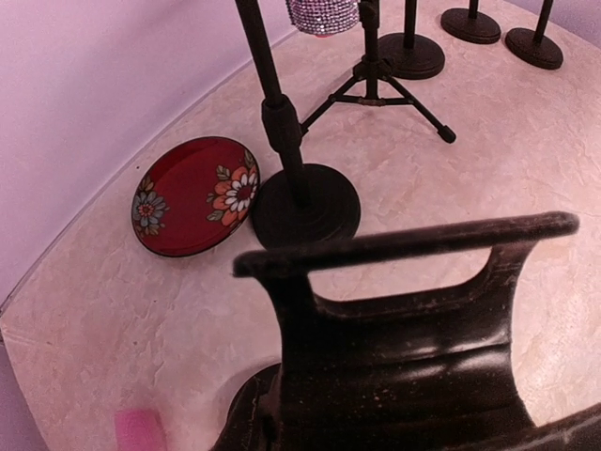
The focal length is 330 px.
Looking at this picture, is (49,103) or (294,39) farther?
(294,39)

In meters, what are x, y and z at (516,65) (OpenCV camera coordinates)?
(0.344, -0.257, 0.409)

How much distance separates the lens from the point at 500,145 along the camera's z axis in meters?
0.343

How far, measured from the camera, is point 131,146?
1.434 feet

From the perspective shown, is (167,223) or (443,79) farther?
(443,79)

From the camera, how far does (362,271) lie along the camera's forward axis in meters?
0.301

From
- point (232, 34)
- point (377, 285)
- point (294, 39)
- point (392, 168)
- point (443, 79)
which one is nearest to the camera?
point (377, 285)

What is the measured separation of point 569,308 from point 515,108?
0.891ft

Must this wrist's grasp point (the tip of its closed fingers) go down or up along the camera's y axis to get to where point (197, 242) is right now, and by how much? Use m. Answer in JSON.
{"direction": "up", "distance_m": 0.034}

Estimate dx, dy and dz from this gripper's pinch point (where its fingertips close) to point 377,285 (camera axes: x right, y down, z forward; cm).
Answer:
(6.7, 0.3, 19.9)

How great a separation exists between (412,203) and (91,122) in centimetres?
41.0

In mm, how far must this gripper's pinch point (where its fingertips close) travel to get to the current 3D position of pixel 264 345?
200

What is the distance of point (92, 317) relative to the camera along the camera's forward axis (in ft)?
1.054

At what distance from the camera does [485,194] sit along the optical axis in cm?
31.7

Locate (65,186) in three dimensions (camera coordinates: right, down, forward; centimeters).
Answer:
(-33.0, -5.5, 38.1)

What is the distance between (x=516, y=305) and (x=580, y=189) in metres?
0.184

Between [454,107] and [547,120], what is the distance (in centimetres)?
14.2

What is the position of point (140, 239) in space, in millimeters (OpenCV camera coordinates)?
(-177, 14, 337)

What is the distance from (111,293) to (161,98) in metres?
0.282

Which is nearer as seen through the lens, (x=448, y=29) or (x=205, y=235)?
(x=205, y=235)

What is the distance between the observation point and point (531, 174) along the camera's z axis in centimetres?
31.8

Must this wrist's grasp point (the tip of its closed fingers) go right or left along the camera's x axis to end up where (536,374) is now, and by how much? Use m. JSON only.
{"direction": "right", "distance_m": 0.211}

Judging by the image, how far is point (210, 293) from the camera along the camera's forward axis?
0.315m

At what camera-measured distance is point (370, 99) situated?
0.377m

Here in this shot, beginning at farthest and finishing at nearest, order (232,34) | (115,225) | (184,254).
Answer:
(232,34), (115,225), (184,254)

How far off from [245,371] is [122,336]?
14.4 centimetres

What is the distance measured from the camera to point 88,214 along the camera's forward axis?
394 mm
